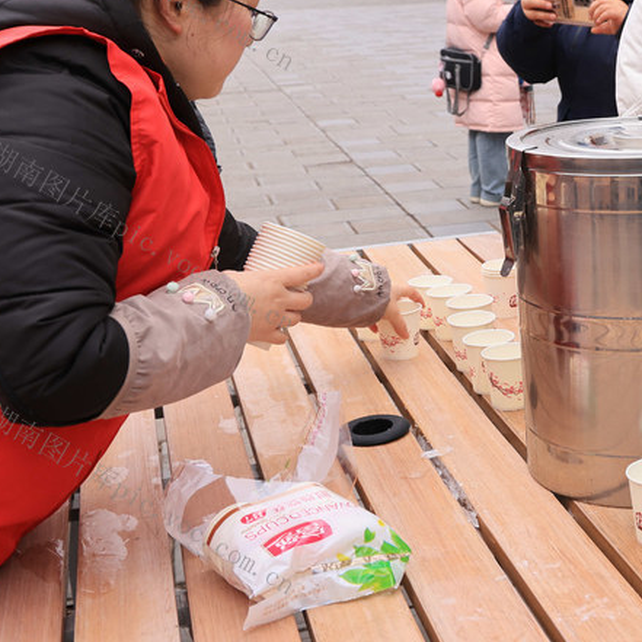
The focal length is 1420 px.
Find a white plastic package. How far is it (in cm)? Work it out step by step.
Pixel: (286, 532)
Edge pixels: (166, 500), (408, 561)
Size in pixels = √((408 - 166)² + (561 - 500)²) = 250 px
Physical size ≈ 24.4 cm
Depth = focal length · physical size / size in pixels = 1420 · 24.4 / 250 = 138.6 cm
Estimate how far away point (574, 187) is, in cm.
139.9
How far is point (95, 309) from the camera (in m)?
1.275
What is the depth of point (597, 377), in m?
1.425
